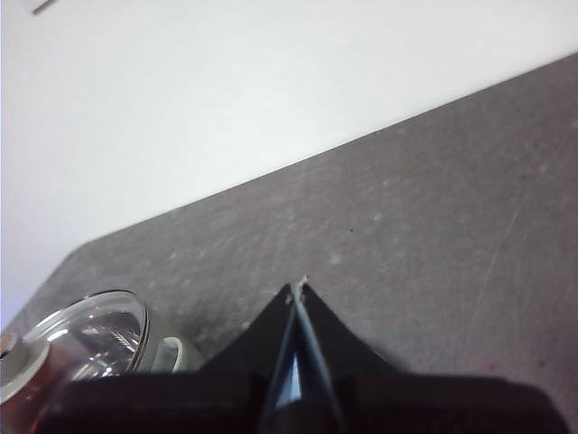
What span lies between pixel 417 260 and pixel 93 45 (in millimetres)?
702

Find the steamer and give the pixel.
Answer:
(91, 339)

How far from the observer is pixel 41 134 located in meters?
0.892

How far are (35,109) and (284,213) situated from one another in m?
0.592

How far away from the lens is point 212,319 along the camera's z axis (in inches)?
22.28

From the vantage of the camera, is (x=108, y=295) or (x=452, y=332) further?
(x=108, y=295)

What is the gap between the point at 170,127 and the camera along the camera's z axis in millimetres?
847

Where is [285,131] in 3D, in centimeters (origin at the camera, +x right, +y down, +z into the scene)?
(-2.1, -16.9, 81.8)

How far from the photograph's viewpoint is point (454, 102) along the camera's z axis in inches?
28.34

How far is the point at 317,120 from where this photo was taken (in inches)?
31.36

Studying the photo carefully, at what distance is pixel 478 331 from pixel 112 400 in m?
0.381

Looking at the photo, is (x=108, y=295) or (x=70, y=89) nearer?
(x=108, y=295)

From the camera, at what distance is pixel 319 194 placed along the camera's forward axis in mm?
695

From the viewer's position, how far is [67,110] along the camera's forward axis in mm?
851

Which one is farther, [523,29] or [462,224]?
[523,29]

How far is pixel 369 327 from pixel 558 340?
6.64 inches

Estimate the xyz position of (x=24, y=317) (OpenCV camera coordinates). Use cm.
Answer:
(-57.9, 21.8, 87.2)

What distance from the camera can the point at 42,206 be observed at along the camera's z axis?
3.307ft
